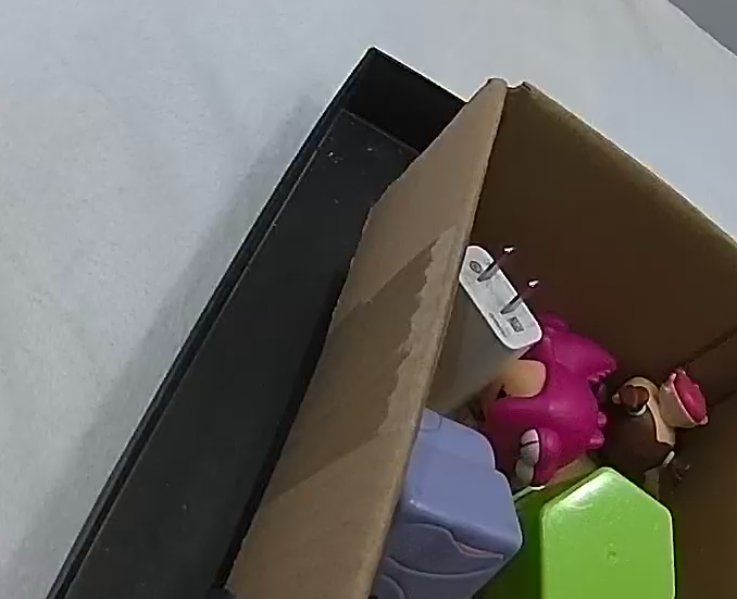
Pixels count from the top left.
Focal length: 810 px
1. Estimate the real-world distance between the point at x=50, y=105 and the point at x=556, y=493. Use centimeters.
20.1 cm
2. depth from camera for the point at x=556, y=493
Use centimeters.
21.2 cm
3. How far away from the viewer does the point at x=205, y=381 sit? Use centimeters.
22.5 cm
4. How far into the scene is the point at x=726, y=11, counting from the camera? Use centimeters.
147.6 cm
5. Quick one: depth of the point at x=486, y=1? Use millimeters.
426 mm
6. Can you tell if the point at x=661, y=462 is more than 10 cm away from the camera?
Yes
